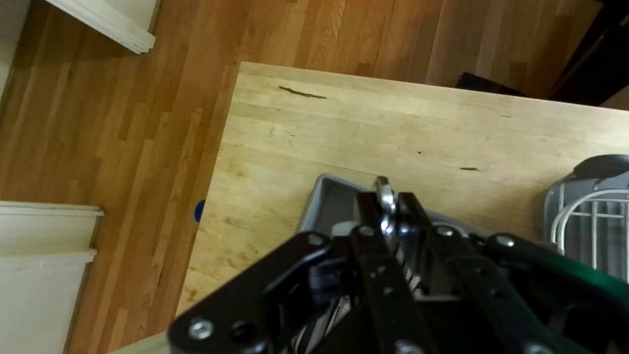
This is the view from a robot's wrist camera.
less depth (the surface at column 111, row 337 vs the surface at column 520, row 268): The surface at column 520, row 268.
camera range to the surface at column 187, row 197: 1617 mm.
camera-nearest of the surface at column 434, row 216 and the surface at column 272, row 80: The surface at column 434, row 216.
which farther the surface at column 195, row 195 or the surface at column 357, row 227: The surface at column 195, row 195.
